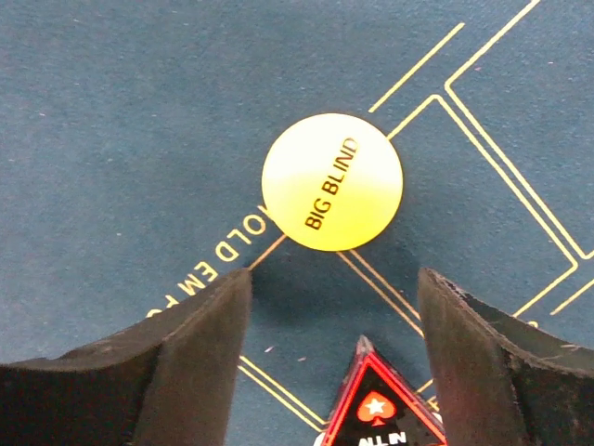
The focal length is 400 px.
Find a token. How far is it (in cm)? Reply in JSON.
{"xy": [332, 169], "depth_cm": 14.0}
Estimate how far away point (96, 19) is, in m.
0.126
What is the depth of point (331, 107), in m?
0.136
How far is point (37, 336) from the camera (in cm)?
15.7
